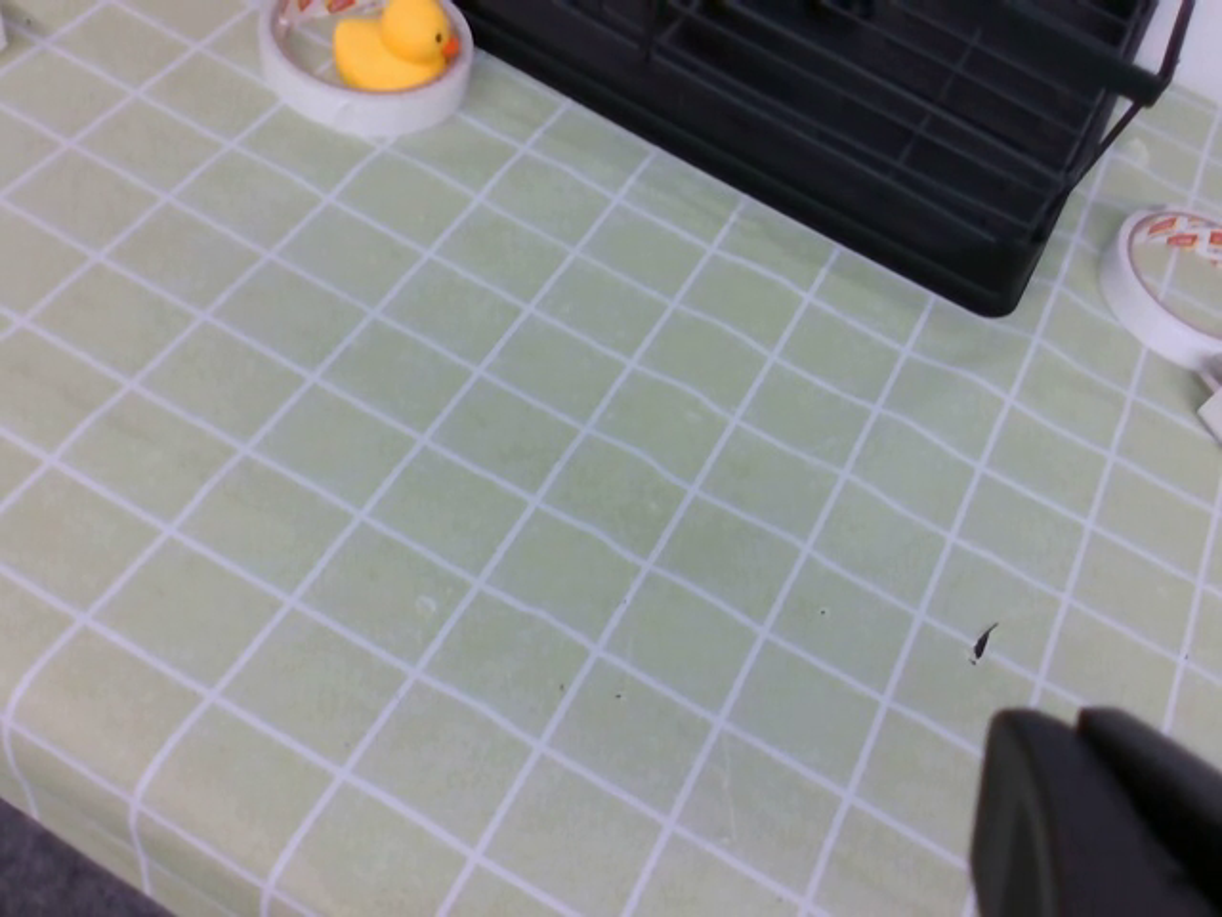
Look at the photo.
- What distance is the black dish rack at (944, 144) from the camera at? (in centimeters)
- The camera depth at the black dish rack at (944, 144) is 53 cm.
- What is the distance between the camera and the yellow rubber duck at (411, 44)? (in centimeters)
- The z-distance from the camera to the yellow rubber duck at (411, 44) is 49 cm.
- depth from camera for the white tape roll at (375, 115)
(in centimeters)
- Looking through the camera, the white tape roll at (375, 115) is about 49 cm away.
